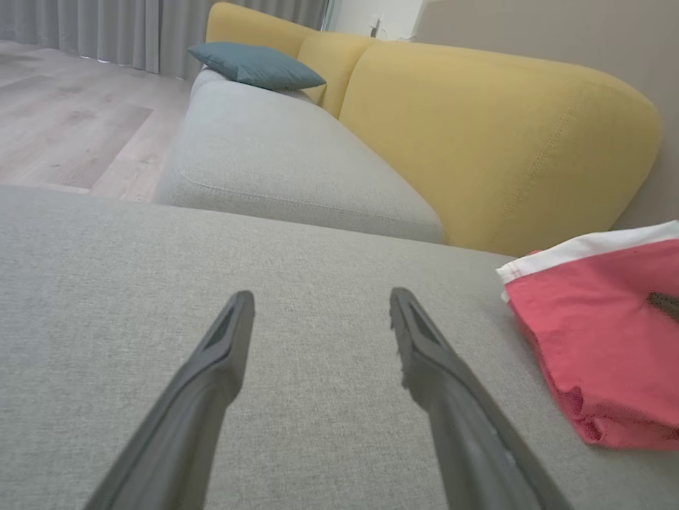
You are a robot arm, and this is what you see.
Query: What is the true 3D distance from pixel (248,126) to pixel (593,482)? I need it in centimetres. Roughly is fine. Leave out the unit.
Result: 81
Query: Estimate the distance that separates pixel (2,36) and pixel (265,112). I need it in centimetres. Roughly is fine. Leave out the unit.
Result: 340
Query: I'd like the distance from the camera to pixel (265,112). I need it in centimetres. Roughly is fine. Leave out the unit.
Result: 97
